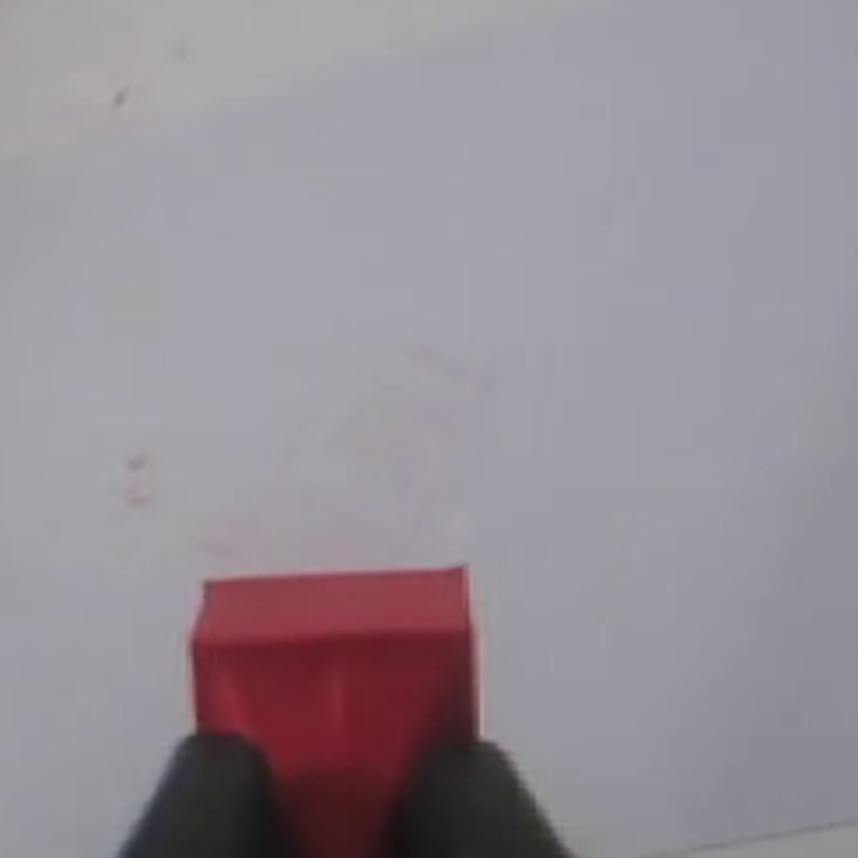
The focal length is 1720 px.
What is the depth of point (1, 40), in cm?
23.1
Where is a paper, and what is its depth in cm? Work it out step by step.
Location: (660, 306)
Edges: (375, 69), (579, 848)
Apparent span = √((579 - 375)² + (848 - 69)²) = 805 px
Physical span ≈ 10.4 cm
Depth = focal length · physical span / apparent span = 1720 · 10.4 / 805 = 22.2 cm
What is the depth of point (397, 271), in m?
0.22
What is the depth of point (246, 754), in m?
0.11
